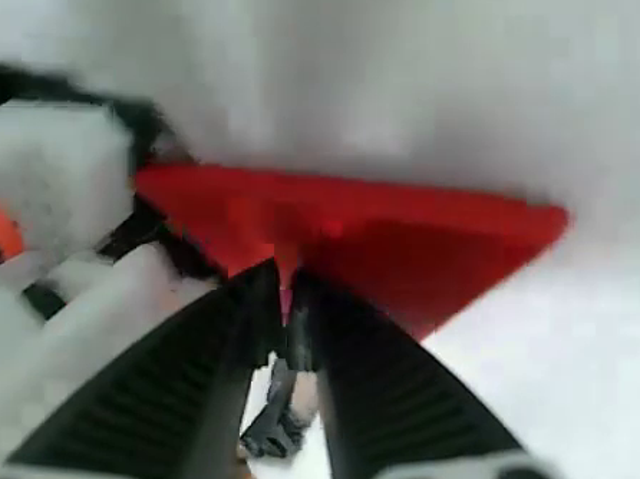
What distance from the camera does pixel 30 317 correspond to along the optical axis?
0.143 m

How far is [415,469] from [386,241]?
4.7cm

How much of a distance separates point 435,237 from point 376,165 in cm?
1.6

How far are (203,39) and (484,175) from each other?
5.6cm

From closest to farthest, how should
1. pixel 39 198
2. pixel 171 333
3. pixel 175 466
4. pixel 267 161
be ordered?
pixel 175 466, pixel 171 333, pixel 267 161, pixel 39 198

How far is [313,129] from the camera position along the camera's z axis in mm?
118

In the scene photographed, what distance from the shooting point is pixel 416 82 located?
98 millimetres

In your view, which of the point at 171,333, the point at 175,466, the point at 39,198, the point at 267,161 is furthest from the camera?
the point at 39,198

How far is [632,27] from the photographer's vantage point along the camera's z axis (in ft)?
0.251

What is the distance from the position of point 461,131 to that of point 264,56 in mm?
36

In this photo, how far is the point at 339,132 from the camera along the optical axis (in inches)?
4.51

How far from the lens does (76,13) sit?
13.5cm

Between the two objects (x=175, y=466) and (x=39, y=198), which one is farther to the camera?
(x=39, y=198)

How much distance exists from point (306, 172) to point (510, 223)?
1.67 inches

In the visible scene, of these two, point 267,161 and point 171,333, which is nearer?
point 171,333

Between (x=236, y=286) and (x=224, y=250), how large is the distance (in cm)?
3.8

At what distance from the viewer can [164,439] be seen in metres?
0.090

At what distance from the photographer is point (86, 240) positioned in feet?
0.552

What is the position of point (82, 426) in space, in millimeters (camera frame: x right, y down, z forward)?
(-32, 25, 90)

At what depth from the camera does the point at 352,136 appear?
11.4cm

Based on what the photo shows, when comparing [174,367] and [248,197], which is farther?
[248,197]

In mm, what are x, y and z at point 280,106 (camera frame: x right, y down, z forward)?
(-7, -24, 118)

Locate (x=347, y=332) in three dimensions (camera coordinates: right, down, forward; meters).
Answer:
(0.005, 0.016, 0.115)
